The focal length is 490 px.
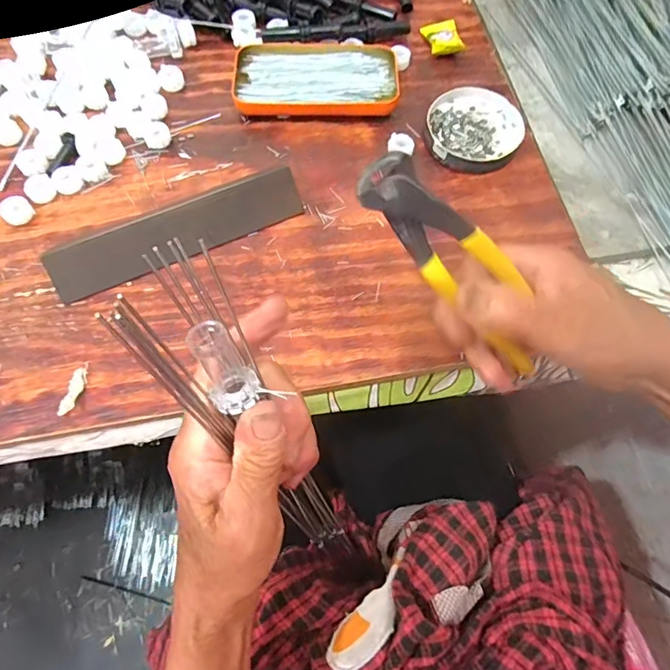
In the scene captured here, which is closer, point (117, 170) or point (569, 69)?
point (117, 170)

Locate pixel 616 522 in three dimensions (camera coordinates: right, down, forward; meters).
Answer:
(0.425, 0.282, 0.738)

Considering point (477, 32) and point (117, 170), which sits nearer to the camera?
point (117, 170)

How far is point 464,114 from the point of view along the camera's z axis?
0.433 meters

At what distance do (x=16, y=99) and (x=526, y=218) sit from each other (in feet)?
1.471

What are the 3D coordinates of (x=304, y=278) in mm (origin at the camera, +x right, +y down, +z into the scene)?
(-23, -44, 375)

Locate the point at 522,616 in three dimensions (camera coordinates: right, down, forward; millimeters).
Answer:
(130, 195, 340)

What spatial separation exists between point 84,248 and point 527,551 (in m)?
0.412

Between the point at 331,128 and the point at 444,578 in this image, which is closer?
the point at 444,578

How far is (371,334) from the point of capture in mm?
359

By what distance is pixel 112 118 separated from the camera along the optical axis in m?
0.424

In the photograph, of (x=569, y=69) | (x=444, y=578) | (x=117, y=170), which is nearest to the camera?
(x=444, y=578)

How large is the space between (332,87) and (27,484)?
31.83 inches

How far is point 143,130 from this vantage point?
420 millimetres

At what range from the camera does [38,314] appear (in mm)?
361

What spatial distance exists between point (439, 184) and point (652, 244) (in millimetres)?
179

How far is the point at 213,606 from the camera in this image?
0.779ft

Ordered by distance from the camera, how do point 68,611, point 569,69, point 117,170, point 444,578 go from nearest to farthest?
1. point 444,578
2. point 117,170
3. point 569,69
4. point 68,611

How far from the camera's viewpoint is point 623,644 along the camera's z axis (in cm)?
37.4

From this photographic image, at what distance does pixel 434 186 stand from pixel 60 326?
1.029 ft

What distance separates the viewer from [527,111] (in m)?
0.454

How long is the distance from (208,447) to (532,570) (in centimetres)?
29.6

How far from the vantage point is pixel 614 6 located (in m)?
0.474
